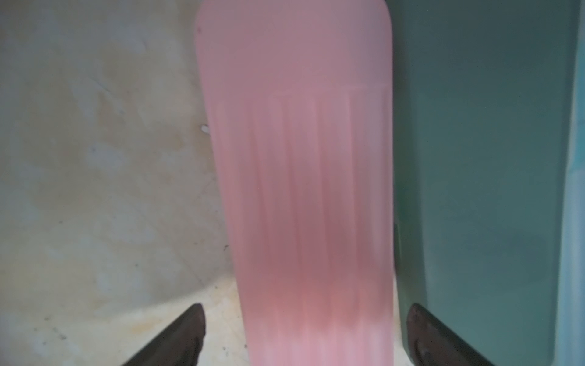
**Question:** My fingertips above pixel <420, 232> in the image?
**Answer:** No.

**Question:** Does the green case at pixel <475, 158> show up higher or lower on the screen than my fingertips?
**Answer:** In the picture, the green case at pixel <475, 158> appears higher than the fingertips.

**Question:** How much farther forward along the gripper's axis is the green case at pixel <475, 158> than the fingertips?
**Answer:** That'd be 1.2 inches.

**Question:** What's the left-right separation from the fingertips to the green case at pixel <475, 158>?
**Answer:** Approximately 3.2 inches right.

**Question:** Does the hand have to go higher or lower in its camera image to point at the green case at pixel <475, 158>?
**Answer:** Go up to aim at the green case at pixel <475, 158>.

